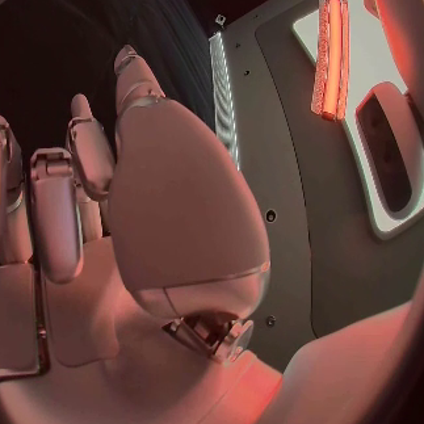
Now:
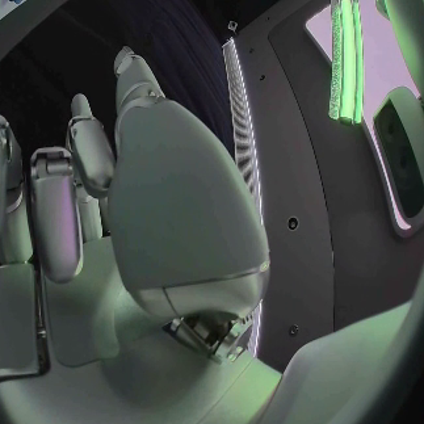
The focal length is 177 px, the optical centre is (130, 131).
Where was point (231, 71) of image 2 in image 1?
[217, 64]
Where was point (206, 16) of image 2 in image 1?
[195, 7]
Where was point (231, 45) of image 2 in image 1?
[218, 38]
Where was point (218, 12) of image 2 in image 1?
[206, 4]
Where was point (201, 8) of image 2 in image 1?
out of view
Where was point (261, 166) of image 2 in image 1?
[242, 158]
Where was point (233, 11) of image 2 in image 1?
[222, 5]
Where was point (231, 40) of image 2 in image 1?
[218, 33]
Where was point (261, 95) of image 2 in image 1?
[245, 89]
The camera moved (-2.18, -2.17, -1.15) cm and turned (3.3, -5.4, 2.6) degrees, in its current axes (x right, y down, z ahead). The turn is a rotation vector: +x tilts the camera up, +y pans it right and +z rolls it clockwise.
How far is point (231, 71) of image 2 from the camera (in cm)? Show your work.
Match in image 1: (217, 64)
Lens distortion: too large to triangulate
Depth by eye ≈ 234.6 cm
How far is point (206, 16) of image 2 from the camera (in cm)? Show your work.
Match in image 1: (195, 7)
Lens distortion: too large to triangulate
Depth by eye ≈ 266.7 cm
